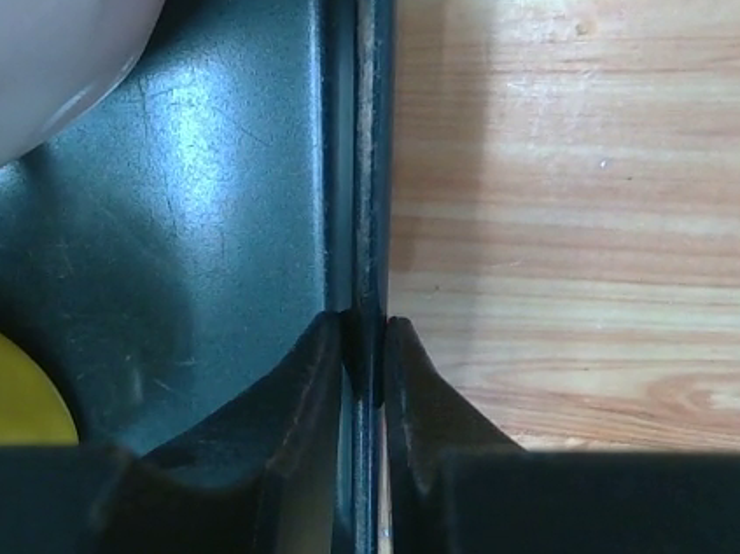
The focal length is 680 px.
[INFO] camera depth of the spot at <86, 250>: 6 in
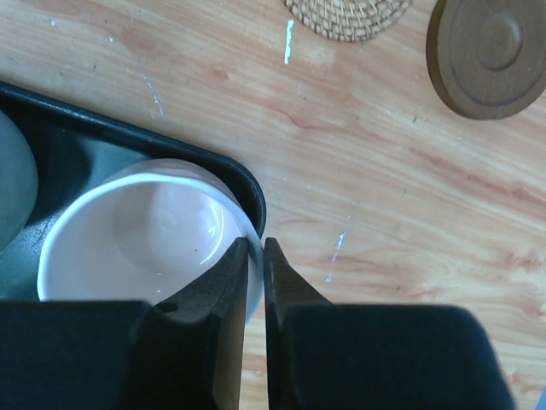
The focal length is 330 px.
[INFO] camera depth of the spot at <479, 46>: 9 in
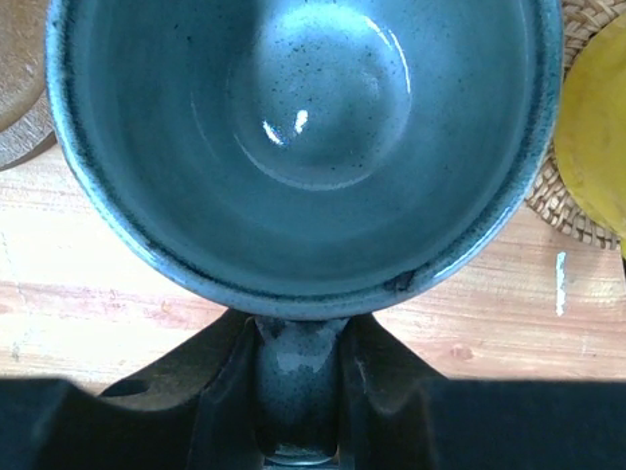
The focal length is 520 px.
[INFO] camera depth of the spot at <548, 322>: 8 in
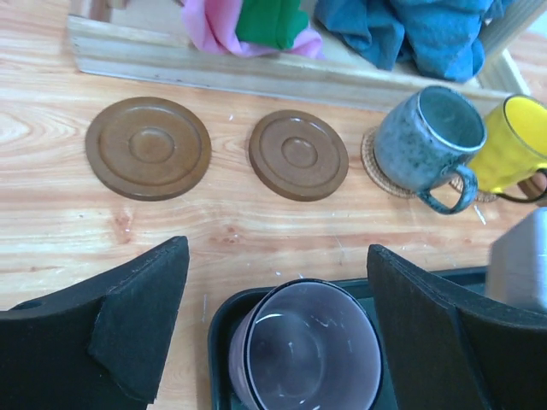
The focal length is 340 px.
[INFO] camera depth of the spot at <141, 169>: 12 in
